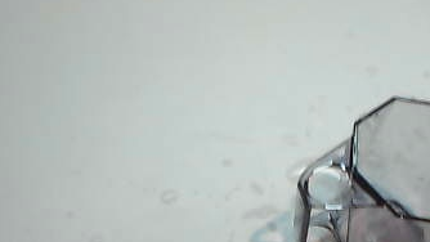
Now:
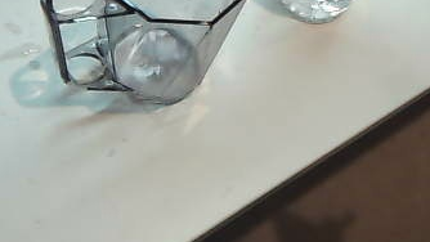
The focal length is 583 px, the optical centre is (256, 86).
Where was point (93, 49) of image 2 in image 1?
[327, 221]
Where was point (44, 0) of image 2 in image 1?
[302, 184]
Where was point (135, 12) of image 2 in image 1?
[383, 206]
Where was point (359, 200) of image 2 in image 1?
out of view
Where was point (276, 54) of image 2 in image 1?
out of view
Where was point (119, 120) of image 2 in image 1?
out of view
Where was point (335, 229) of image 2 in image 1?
out of view
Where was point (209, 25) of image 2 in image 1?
out of view
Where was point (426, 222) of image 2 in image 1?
out of view
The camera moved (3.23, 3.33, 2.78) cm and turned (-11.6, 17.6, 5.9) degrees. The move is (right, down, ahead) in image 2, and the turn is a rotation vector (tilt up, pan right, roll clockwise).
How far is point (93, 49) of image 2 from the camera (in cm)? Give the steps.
In image 1: (327, 221)
Lens distortion: small
Without the rotation = (327, 221) rotated by (11.6, -17.6, -5.9) degrees = (154, 102)
Shift in x = 154 - 93 = 61 px
Pixels from centre = 154 - 256 = -102 px
Depth = (focal length · move right - pixels from centre · move ahead) / shift = (583 · 3.23 - (-102) · 2.78) / 61 = (1883.09 - (-283.56)) / 61 = 2166.65 / 61 = 35.5 cm
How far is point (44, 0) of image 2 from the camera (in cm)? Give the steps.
In image 1: (302, 184)
Lens distortion: small
Without the rotation = (302, 184) rotated by (11.6, -17.6, -5.9) degrees = (125, 69)
Shift in x = 125 - 44 = 81 px
Pixels from centre = 125 - 256 = -131 px
Depth = (focal length · move right - pixels from centre · move ahead) / shift = (583 · 3.23 - (-131) · 2.78) / 81 = (1883.09 - (-364.18)) / 81 = 2247.27 / 81 = 27.7 cm
